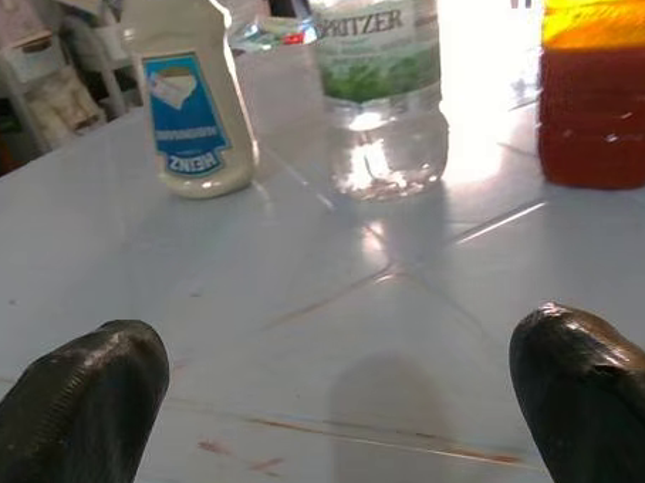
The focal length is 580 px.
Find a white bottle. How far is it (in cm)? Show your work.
Pixel: (192, 107)
Edge pixels: (142, 94), (236, 75)
Size in the image = sqrt((236 - 142)^2 + (94 - 75)^2) = 96 px
True size ≈ 5.3 cm
Depth = focal length * true size / size in the image = 580 * 5.3 / 96 = 32.0 cm
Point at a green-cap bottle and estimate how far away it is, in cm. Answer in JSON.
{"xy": [384, 78], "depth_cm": 27.0}
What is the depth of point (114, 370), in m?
0.08
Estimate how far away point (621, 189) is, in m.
0.26
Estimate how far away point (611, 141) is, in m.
0.26
